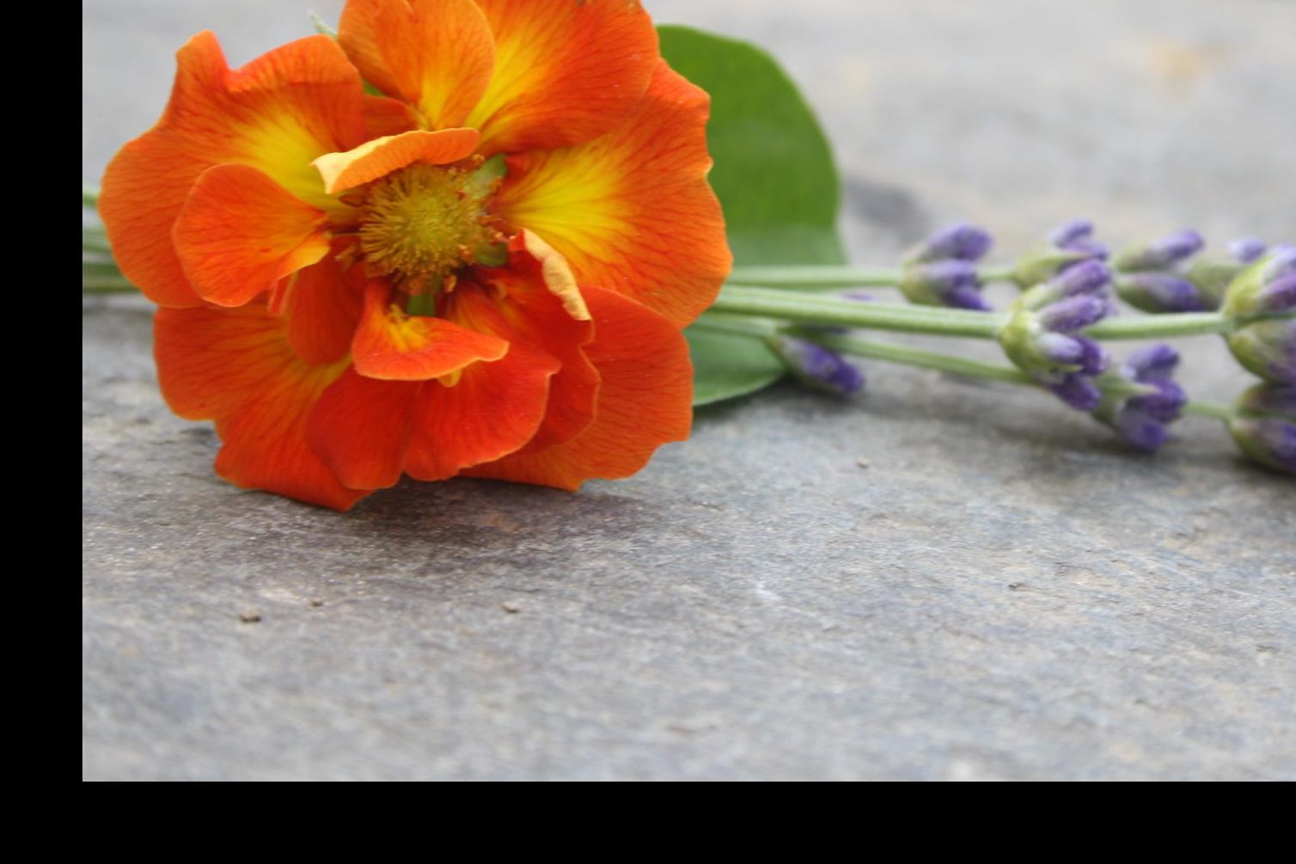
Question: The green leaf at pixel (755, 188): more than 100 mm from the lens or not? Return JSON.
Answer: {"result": true}

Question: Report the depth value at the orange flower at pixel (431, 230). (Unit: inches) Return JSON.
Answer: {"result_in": 8.3}

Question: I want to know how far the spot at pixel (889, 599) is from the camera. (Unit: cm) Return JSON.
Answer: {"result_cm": 20.7}

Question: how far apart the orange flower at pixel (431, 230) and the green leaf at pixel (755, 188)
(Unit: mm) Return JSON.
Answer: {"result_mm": 47}

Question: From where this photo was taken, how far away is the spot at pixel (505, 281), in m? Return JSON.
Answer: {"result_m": 0.212}

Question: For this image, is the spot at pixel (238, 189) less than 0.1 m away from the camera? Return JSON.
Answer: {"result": false}

